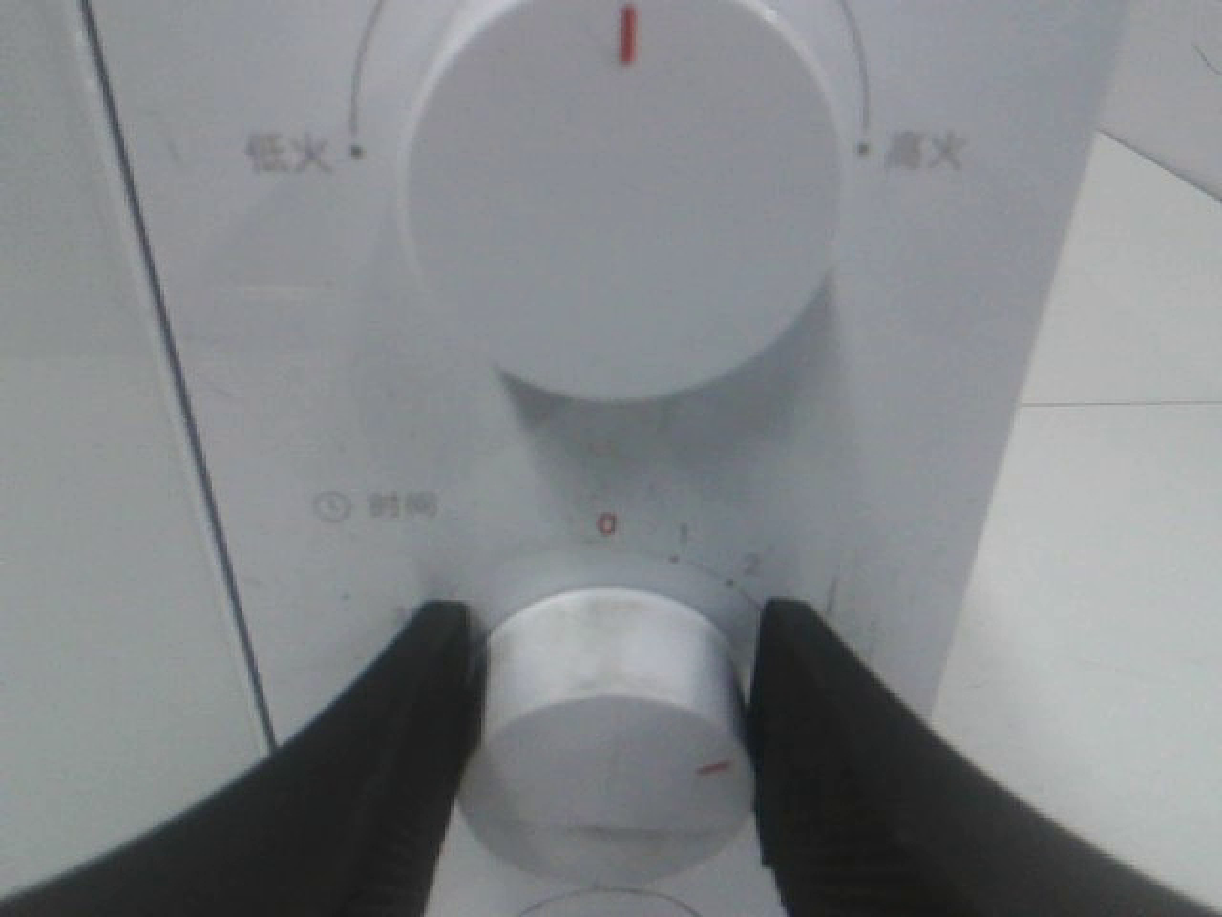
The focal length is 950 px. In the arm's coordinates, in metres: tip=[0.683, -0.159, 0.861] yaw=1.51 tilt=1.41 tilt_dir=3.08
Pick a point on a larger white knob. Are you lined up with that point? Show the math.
Larger white knob: pixel (621, 190)
Spot straight below the gripper: (613, 672)
Offset right in the image ≈ 0.000 m
Offset up in the image ≈ -0.013 m, ignoring height (the point only appears above the landing spot because of the viewpoint)
Image right, in the arm's axes = (cos(yaw), sin(yaw)) = (cos(1.51), sin(1.51)) = (0.061, 0.998)
Image up, in the arm's axes = (-sin(yaw), cos(yaw)) = (-0.998, 0.061)
Move = offset right × image right + offset up × image up = 0.000 × (0.061, 0.998) + (-0.013) × (-0.998, 0.061) = (0.013, -0.001) m
Goal = tip + move = (0.683, -0.159) + (0.013, -0.001) = (0.696, -0.160) m
Distance to move = √(0.013² + (-0.001)²) = 0.013 m
Lined up (within 0.02 m)? 0.013 < 0.02, so yes
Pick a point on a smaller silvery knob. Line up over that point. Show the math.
Smaller silvery knob: pixel (608, 753)
Spot straight below the gripper: (613, 672)
Offset right in the image ≈ 0.000 m
Offset up in the image ≈ -0.012 m
Image right, in the arm's axes = (cos(yaw), sin(yaw)) = (cos(1.51), sin(1.51)) = (0.061, 0.998)
Image up, in the arm's axes = (-sin(yaw), cos(yaw)) = (-0.998, 0.061)
Move = offset right × image right + offset up × image up = 0.000 × (0.061, 0.998) + (-0.012) × (-0.998, 0.061) = (0.012, -0.001) m
Goal = tip + move = (0.683, -0.159) + (0.012, -0.001) = (0.695, -0.160) m
Distance to move = √(0.012² + (-0.001)²) = 0.012 m
Already lined up (within 0.02 m)? 0.012 < 0.02, so yes
